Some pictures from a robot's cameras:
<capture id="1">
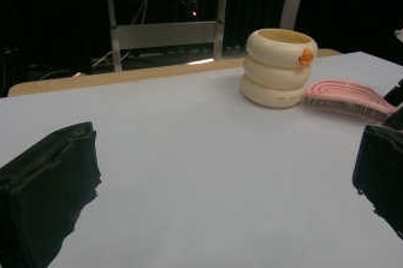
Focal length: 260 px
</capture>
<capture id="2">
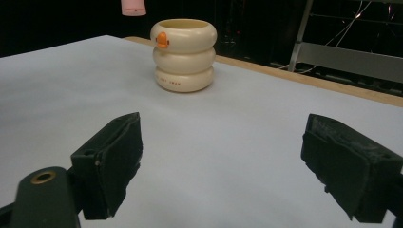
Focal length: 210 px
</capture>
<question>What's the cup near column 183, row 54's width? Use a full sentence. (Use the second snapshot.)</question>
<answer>The breadth of the cup near column 183, row 54 is about 0.097 meters.</answer>
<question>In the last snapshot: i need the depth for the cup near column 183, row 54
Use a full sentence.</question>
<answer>Along the camera's viewing axis, the cup near column 183, row 54 is 0.302 meters out.</answer>
